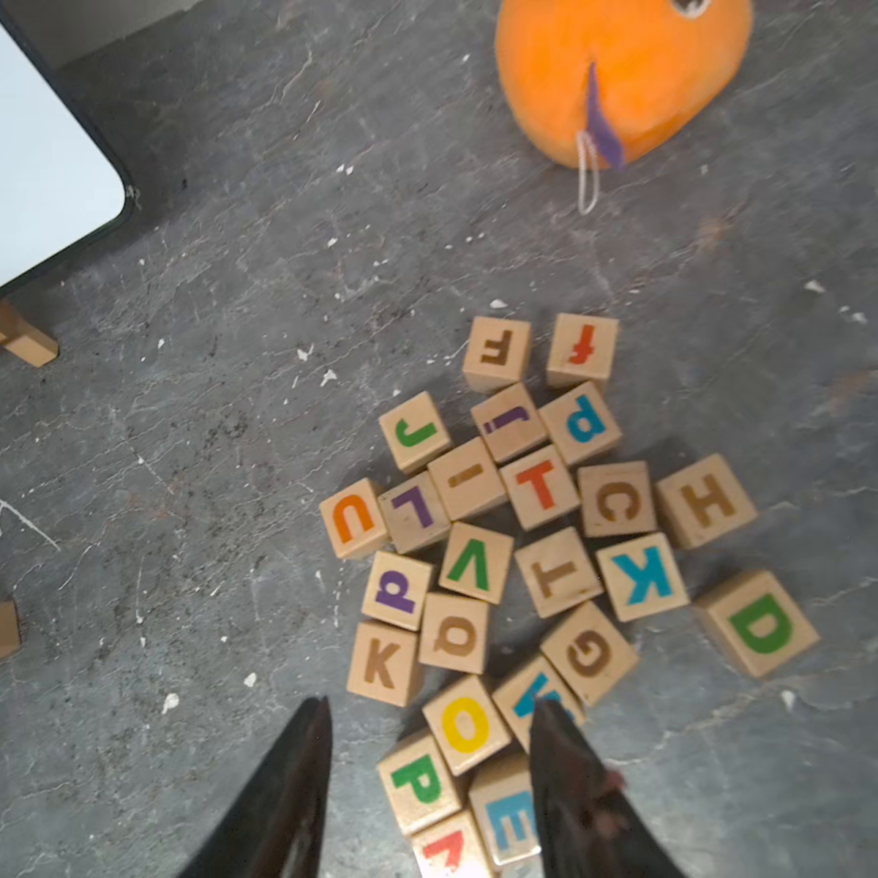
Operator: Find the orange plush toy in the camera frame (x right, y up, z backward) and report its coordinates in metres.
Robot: (0.076, 0.153, -0.218)
